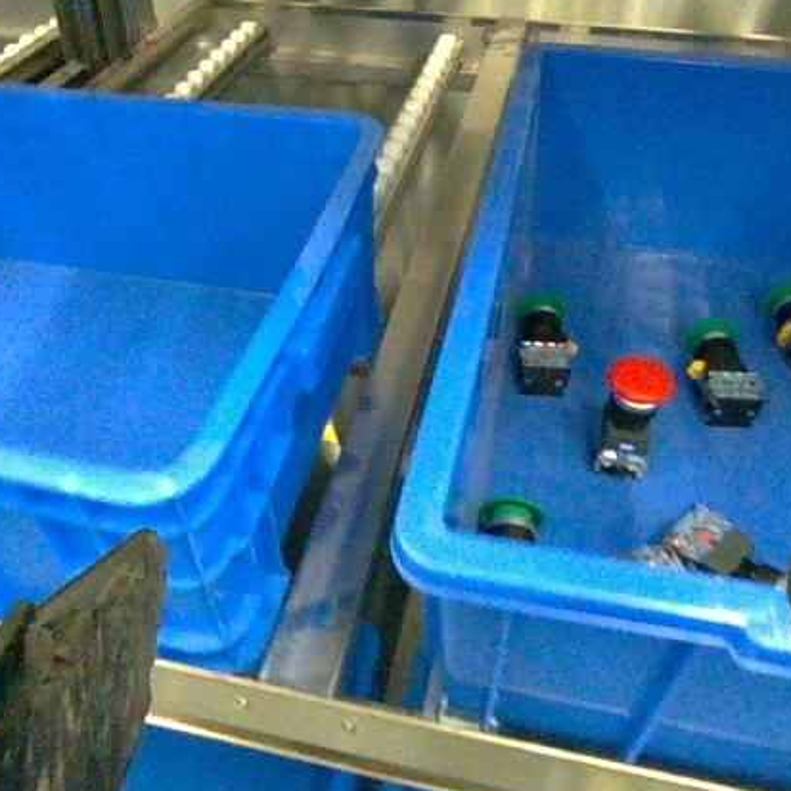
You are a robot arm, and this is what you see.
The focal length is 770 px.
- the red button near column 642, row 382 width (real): 4.2 cm.
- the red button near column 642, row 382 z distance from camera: 48.4 cm.
